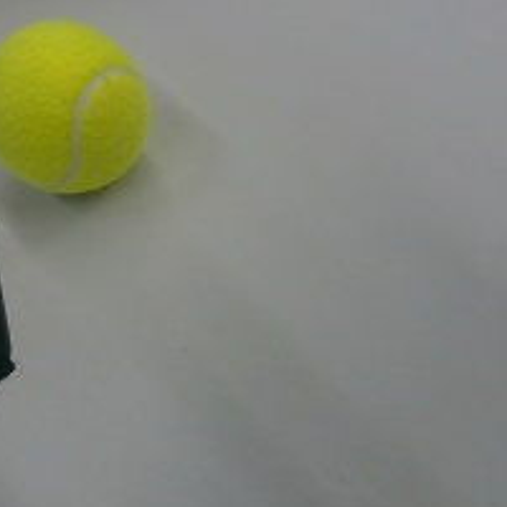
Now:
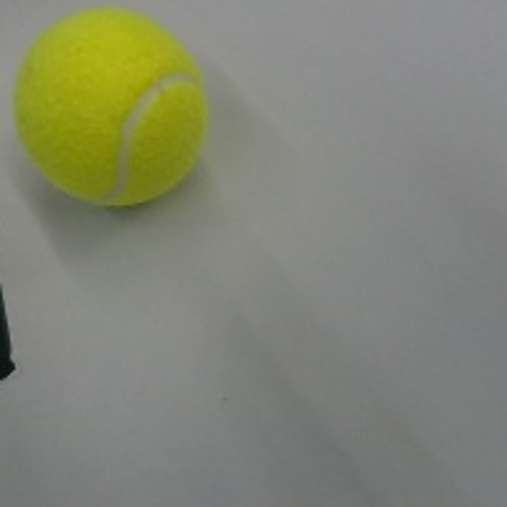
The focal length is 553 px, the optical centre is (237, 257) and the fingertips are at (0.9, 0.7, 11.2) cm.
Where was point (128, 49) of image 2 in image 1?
[74, 45]
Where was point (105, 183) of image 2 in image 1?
[61, 163]
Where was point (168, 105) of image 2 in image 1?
[112, 91]
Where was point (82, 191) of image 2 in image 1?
[41, 174]
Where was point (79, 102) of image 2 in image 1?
[35, 89]
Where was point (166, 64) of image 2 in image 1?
[108, 58]
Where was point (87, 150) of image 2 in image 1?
[43, 132]
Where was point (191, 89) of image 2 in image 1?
[132, 81]
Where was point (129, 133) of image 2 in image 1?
[80, 114]
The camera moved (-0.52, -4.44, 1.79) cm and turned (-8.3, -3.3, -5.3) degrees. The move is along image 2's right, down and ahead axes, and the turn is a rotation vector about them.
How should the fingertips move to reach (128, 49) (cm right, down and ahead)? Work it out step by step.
In image 1: (74, 45)
Lens distortion: small
Corrected for the turn = (74, 45) rotated by (8.3, 3.3, 5.3) degrees = (123, -63)
Disparity in y = -63 - 49 = -112 px
Pixels from centre = -63 - 257 = -320 px
Depth = (focal length * move down - pixels from centre * move ahead) / disparity = (553 * (-4.44) - (-320) * 1.79) / (-112) = (-2455.32 - (-572.8)) / (-112) = -1882.52 / (-112) = 16.8 cm
Right of the camera = (x - centre x) * depth / focal length = (128 - 237) * 16.8 / 553 = -3.3 cm
Down from the camera = (y - centre y) * depth / focal length = (49 - 257) * 16.8 / 553 = -6.3 cm
From the fingertips = (right, down, depth) - fingertips = (-3.3, -6.3, 16.8) - (0.9, 0.7, 11.2) = (-4.2, -7.0, 5.6) cm
Between the fingers? no
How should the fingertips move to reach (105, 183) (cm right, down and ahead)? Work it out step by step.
In image 1: (61, 163)
Lens distortion: small
Corrected for the turn = (61, 163) rotated by (8.3, 3.3, 5.3) degrees = (103, 65)
Disparity in y = 65 - 183 = -118 px
Pixels from centre = 65 - 257 = -192 px
Depth = (focal length * move down - pixels from centre * move ahead) / disparity = (553 * (-4.44) - (-192) * 1.79) / (-118) = (-2455.32 - (-343.68)) / (-118) = -2111.64 / (-118) = 17.9 cm
Right of the camera = (x - centre x) * depth / focal length = (105 - 237) * 17.9 / 553 = -4.3 cm
Down from the camera = (y - centre y) * depth / focal length = (183 - 257) * 17.9 / 553 = -2.4 cm
From the fingertips = (right, down, depth) - fingertips = (-4.3, -2.4, 17.9) - (0.9, 0.7, 11.2) = (-5.2, -3.1, 6.7) cm
Between the fingers? no
